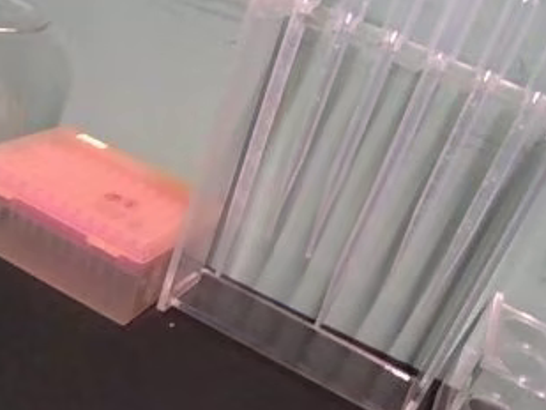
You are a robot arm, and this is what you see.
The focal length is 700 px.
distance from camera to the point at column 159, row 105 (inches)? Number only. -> 17.3
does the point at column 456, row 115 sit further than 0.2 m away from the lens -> yes
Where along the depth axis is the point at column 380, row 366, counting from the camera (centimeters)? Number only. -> 41.2
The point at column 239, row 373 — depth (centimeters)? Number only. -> 36.9
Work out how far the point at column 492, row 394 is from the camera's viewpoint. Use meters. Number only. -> 0.371
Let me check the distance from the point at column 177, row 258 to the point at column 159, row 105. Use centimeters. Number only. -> 10.6
